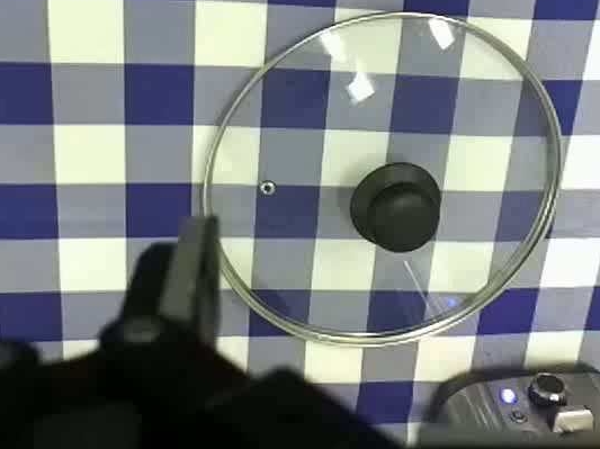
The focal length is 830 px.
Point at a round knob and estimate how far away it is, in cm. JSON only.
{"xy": [399, 194], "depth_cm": 52.2}
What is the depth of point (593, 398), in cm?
62.6
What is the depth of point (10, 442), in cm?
9.1
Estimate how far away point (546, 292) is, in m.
0.62
